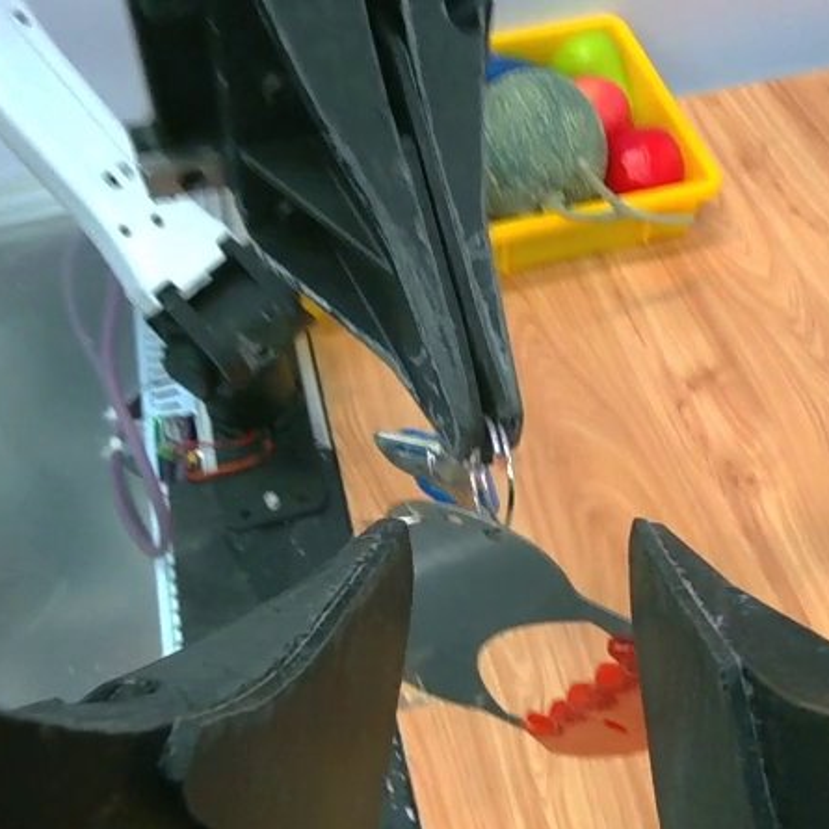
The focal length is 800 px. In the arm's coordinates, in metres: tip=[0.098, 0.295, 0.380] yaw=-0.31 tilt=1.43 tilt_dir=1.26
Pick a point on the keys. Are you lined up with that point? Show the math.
Keys: at (426, 452)
Going straight down, the gripper lands at: (493, 807)
Offset right in the picture ≈ -0.014 m
Offset up in the picture ≈ 0.024 m
Picture right, in the arm's axes = (cos(yaw), sin(yaw)) = (cos(-0.31), sin(-0.31)) = (0.952, -0.305)
Picture up, in the arm's axes = (-sin(yaw), cos(yaw)) = (0.305, 0.952)
Move = offset right * picture right + offset up * picture up = -0.014 * (0.952, -0.305) + 0.024 * (0.305, 0.952) = (-0.006, 0.027) m
Target = tip + move = (0.098, 0.295) + (-0.006, 0.027) = (0.092, 0.322) m
Distance to move = sqrt((-0.006)^2 + 0.027^2) = 0.028 m
Lined up (within 0.02 m)? 0.028 >= 0.02, so no
